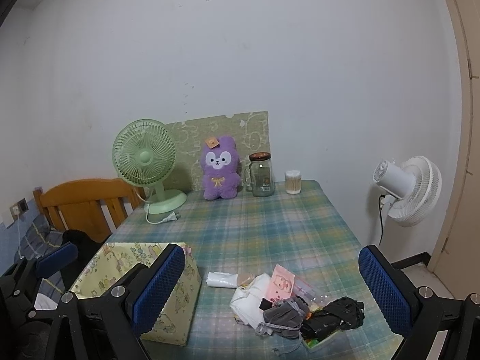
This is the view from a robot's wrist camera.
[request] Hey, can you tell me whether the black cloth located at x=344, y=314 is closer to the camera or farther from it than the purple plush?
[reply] closer
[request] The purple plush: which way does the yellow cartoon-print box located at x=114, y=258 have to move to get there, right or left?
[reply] right
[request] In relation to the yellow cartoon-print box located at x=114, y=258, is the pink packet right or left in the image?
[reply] right
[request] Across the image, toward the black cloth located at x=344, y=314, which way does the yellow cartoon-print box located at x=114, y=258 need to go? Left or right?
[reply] right
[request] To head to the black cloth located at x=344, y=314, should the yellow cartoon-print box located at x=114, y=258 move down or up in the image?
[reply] down
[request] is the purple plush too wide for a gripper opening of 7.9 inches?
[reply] no
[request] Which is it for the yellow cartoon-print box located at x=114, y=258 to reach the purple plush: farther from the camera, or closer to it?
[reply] farther
